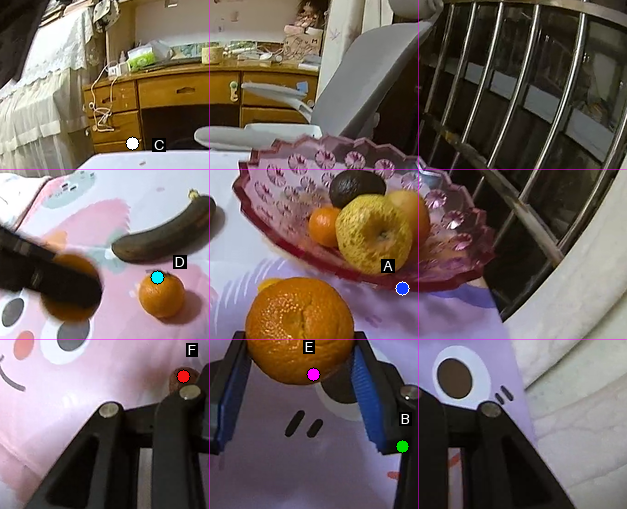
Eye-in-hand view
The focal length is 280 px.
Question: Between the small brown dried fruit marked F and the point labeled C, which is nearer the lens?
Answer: the small brown dried fruit marked F

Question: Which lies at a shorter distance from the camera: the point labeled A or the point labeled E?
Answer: the point labeled E

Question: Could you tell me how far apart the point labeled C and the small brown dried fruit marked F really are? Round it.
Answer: 138 centimeters

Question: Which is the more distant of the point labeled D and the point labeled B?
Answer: the point labeled D

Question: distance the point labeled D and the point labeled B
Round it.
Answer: 21 centimeters

